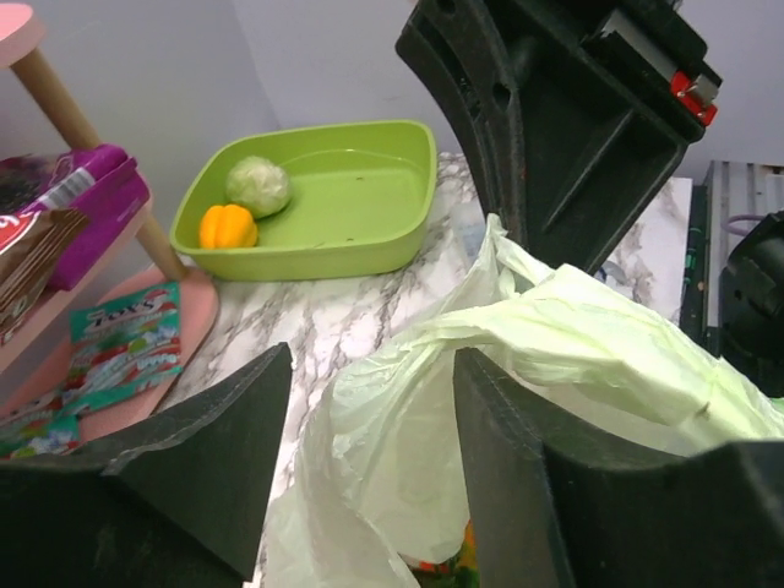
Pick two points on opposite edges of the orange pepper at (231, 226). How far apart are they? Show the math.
True span ≈ 7.3 cm
Endpoints: (200, 226), (255, 226)
Apparent span = 255 - 200 = 55 px
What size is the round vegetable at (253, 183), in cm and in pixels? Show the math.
True span ≈ 9.2 cm
Endpoints: (231, 169), (285, 204)
Apparent span = sqrt((285 - 231)^2 + (204 - 169)^2) = 64 px
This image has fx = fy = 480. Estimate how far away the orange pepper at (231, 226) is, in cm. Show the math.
Distance from the camera = focal length * true span / apparent span = 480 * 7.3 / 55 = 63.7 cm
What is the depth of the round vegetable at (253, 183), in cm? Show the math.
Distance from the camera = focal length * true span / apparent span = 480 * 9.2 / 64 = 69.0 cm
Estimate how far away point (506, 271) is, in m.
0.16
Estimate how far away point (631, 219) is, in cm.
16.3
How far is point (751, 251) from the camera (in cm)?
40.6
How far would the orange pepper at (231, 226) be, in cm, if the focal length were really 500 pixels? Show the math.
Distance from the camera = focal length * true span / apparent span = 500 * 7.3 / 55 = 66.4 cm
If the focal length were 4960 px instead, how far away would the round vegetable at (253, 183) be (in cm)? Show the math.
Distance from the camera = focal length * true span / apparent span = 4960 * 9.2 / 64 = 713.0 cm
